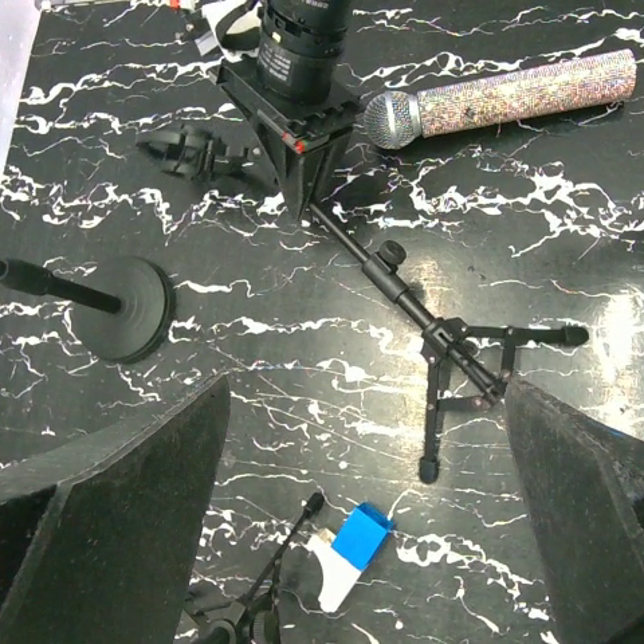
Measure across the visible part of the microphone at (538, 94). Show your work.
Real span ≈ 23.4 cm
Edges: (364, 125), (635, 77)
Span in pixels = √((635 - 364)² + (125 - 77)²) = 275 px
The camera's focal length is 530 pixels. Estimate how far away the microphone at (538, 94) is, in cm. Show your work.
Distance = focal length · real span / span in pixels = 530 · 23.4 / 275 = 45.1 cm
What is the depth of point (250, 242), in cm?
52.3
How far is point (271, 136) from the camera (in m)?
0.411
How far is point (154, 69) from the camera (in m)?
0.590
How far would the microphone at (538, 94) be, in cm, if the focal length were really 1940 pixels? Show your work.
Distance = focal length · real span / span in pixels = 1940 · 23.4 / 275 = 165.1 cm
